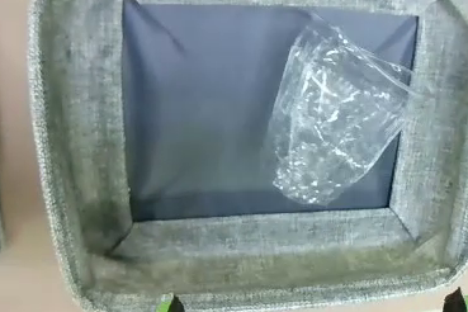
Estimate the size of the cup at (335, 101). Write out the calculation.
Physical span ≈ 12.1 cm
Edge pixels: (278, 188), (368, 52)
Span in pixels = √((368 − 278)² + (188 − 52)²) = 163 px
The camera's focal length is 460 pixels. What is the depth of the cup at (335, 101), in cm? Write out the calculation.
Distance from the camera = focal length × physical span / span in pixels = 460 × 12.1 / 163 = 34.1 cm
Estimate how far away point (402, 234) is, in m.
0.376
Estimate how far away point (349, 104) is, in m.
0.329
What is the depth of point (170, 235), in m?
0.340
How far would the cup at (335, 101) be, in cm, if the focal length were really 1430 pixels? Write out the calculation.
Distance from the camera = focal length × physical span / span in pixels = 1430 × 12.1 / 163 = 106.2 cm
